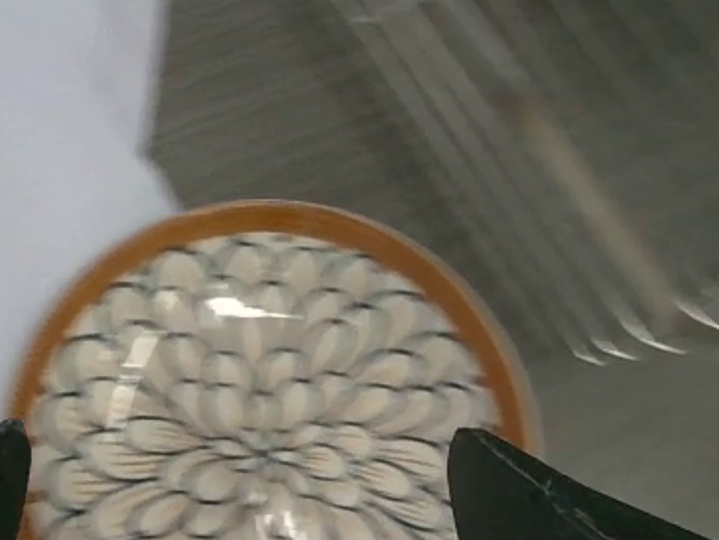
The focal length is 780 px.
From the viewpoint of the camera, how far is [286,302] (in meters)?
0.33

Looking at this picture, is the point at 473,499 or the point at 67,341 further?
the point at 67,341

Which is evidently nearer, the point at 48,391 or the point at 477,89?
the point at 48,391

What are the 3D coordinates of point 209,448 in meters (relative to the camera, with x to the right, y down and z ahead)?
(-0.061, 0.073, 0.308)

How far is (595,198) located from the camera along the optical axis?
1.316 feet

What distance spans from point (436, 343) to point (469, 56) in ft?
0.55

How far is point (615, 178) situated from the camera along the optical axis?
1.337ft

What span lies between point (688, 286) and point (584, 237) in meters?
0.06

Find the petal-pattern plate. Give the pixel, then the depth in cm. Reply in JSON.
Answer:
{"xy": [264, 343], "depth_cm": 32.9}

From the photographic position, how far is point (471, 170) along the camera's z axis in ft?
1.29

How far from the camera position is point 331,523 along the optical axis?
1.012 feet

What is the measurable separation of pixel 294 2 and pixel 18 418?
9.99 inches

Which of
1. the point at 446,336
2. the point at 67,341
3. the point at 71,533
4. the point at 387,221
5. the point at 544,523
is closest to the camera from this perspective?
the point at 544,523

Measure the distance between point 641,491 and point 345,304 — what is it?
6.06 inches

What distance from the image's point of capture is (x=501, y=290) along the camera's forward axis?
37.2 centimetres

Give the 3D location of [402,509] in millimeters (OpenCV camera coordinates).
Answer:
(18, 98, 314)

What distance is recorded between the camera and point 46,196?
33.6 centimetres

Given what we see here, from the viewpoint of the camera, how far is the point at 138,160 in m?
0.35
